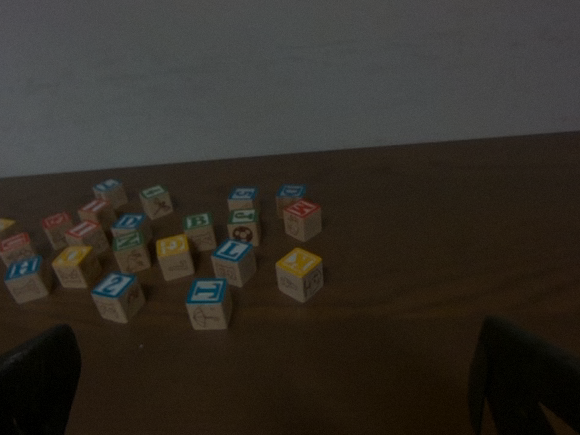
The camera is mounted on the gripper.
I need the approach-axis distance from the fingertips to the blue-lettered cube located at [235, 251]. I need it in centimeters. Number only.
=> 24.2
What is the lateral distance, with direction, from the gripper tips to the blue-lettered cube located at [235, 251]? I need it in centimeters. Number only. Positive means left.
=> 3.4
